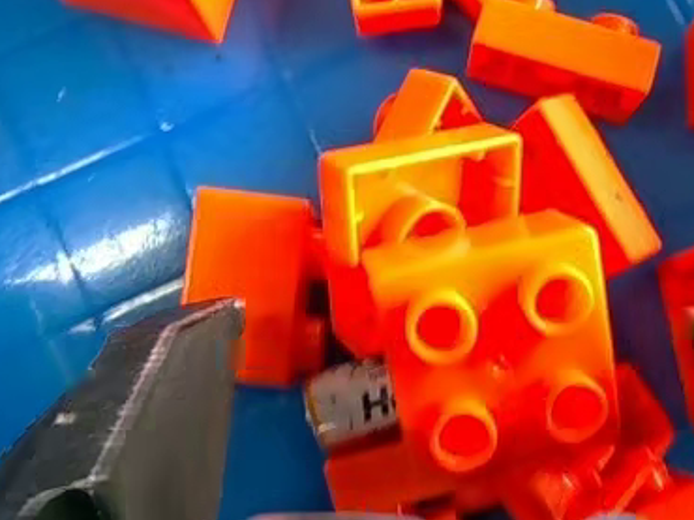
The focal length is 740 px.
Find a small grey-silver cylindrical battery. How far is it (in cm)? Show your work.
Pixel: (355, 404)
Opposite edges: (344, 363), (357, 448)
Span in pixels = sqrt((357 - 344)^2 + (448 - 363)^2) = 86 px
Real span ≈ 1.4 cm
Depth = focal length * real span / span in pixels = 740 * 1.4 / 86 = 12.0 cm
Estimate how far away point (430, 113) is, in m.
0.125
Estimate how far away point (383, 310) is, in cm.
10.0
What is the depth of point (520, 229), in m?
0.104
